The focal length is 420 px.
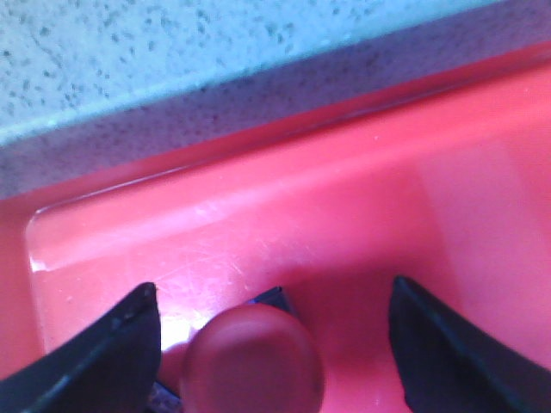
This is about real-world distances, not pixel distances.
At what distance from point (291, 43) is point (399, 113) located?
0.103 meters

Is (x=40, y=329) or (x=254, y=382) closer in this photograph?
(x=254, y=382)

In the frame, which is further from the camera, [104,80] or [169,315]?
[169,315]

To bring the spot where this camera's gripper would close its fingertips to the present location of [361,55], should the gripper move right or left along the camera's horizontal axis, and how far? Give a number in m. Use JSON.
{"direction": "right", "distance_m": 0.021}

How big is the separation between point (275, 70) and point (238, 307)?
0.214 ft

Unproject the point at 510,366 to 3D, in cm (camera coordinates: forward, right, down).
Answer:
(7.3, 4.1, 2.9)

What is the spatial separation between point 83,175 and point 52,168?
0.015m

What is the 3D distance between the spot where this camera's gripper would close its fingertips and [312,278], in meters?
0.071

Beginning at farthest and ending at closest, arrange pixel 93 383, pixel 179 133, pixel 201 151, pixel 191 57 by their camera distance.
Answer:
pixel 201 151
pixel 179 133
pixel 191 57
pixel 93 383

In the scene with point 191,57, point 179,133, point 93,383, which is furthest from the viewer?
point 179,133

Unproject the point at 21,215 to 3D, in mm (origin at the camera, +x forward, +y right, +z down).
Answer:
(191, -112, 8)

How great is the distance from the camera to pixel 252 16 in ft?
0.354

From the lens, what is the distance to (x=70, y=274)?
0.637 feet

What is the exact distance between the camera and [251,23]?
0.108m

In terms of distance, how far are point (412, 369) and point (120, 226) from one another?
143 millimetres

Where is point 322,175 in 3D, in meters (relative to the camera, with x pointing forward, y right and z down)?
(0.194, 0.023, -0.010)

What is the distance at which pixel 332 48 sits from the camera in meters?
0.109

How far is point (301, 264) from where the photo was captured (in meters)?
0.188

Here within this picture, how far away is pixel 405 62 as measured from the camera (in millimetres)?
132

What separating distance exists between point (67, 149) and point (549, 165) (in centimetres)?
19.3

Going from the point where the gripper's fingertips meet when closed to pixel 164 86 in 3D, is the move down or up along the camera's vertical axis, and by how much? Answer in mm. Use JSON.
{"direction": "up", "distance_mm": 60}

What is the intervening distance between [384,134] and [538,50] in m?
0.066

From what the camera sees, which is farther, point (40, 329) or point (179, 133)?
point (40, 329)

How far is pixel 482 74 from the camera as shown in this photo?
0.180m

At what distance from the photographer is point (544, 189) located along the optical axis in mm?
187

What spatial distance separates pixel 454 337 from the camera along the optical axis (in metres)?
0.082

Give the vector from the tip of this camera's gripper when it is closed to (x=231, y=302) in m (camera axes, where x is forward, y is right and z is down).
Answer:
(0.070, -0.021, 0.015)
